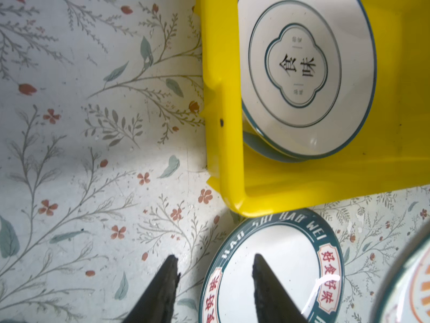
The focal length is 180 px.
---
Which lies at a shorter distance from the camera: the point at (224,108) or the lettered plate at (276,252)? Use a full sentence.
Of the point at (224,108) and the lettered plate at (276,252), the lower depth value goes to the point at (224,108).
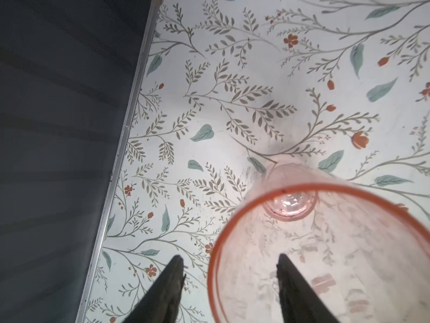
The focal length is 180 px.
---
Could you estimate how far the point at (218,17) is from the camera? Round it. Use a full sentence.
Relative to the camera, the point at (218,17) sits at a depth of 0.23 m.
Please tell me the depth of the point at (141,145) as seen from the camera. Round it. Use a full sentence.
The distance from the camera to the point at (141,145) is 0.26 m.
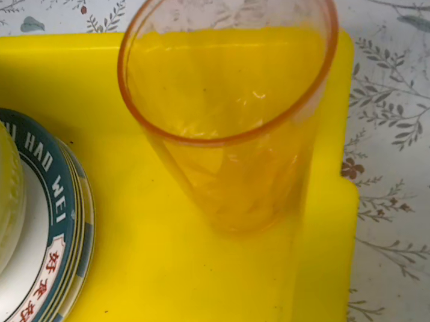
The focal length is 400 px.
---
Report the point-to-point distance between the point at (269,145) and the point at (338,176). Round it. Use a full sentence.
The point at (269,145) and the point at (338,176) are 0.05 m apart.
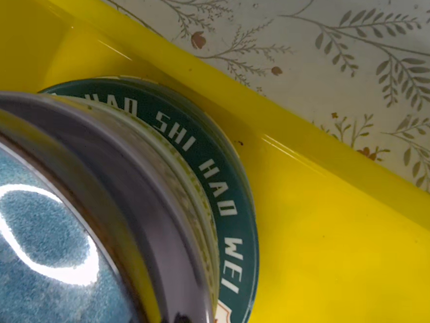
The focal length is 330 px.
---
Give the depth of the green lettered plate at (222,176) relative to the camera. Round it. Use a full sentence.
The camera depth at the green lettered plate at (222,176) is 0.20 m.
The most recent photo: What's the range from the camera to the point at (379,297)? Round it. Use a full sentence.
Measured from the camera, the point at (379,297) is 0.25 m away.
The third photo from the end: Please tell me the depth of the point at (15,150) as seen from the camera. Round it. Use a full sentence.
The estimated depth of the point at (15,150) from the camera is 0.21 m.
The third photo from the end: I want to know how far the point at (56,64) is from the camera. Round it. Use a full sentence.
From the look of it, the point at (56,64) is 0.22 m from the camera.
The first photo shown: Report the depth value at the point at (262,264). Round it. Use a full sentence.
The point at (262,264) has a depth from the camera of 0.08 m.
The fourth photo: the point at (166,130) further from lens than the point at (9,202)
Yep
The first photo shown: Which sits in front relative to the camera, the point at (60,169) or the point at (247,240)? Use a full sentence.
The nearer to the camera, of the point at (60,169) and the point at (247,240), is the point at (60,169).
